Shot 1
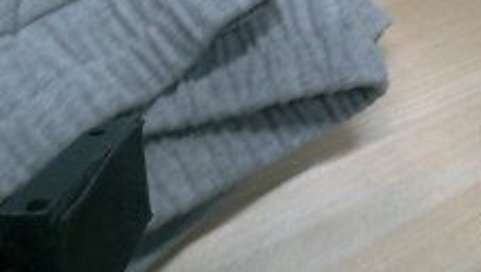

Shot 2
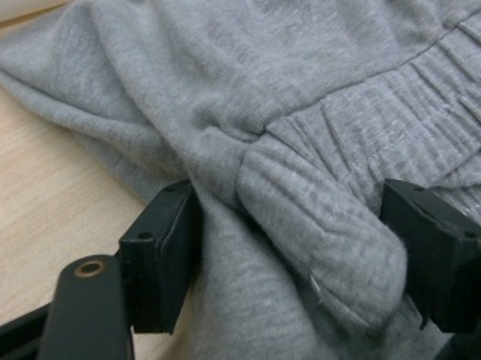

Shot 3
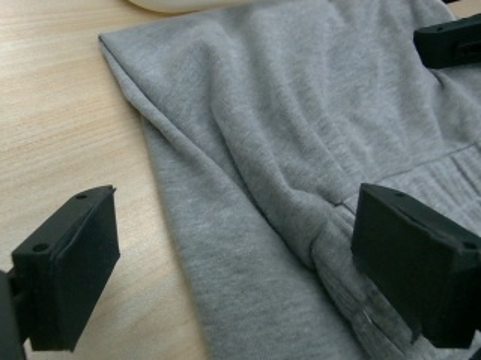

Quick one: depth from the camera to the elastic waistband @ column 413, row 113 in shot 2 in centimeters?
It's about 10.1 centimeters away.
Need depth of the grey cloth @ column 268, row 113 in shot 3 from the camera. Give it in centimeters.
I'd estimate 15.2 centimeters.
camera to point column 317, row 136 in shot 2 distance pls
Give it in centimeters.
It's 9.6 centimeters away.
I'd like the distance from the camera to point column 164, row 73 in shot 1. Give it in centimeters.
Roughly 13.2 centimeters from the viewpoint.
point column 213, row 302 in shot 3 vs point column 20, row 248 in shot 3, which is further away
Point column 213, row 302 in shot 3 is more distant.
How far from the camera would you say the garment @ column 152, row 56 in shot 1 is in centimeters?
13.2 centimeters or so.
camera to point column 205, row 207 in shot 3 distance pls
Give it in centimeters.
11.5 centimeters or so.
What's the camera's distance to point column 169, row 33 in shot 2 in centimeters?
Its depth is about 12.3 centimeters.
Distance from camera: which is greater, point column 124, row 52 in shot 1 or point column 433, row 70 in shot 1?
Point column 433, row 70 in shot 1.
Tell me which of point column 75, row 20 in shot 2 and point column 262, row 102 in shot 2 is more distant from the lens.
Point column 75, row 20 in shot 2 is farther.
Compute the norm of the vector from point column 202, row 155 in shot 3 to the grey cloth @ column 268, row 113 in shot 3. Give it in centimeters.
Best guess: 4.3 centimeters.
